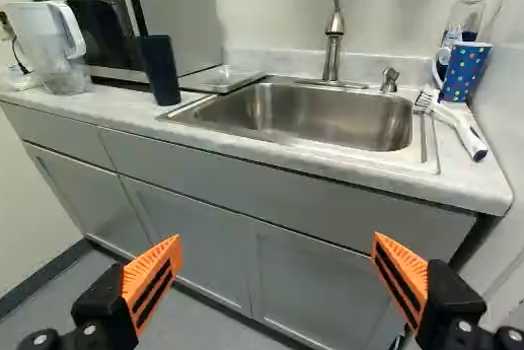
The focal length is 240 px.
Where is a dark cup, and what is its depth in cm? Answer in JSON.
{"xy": [156, 49], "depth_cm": 58.1}
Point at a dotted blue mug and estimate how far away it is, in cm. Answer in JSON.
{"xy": [469, 57], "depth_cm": 58.4}
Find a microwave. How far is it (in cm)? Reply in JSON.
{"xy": [120, 3], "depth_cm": 65.0}
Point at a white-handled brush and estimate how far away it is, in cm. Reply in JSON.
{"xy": [426, 100], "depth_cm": 56.4}
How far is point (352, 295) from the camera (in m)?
0.597
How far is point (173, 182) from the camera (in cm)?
65.2
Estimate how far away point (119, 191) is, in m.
0.818
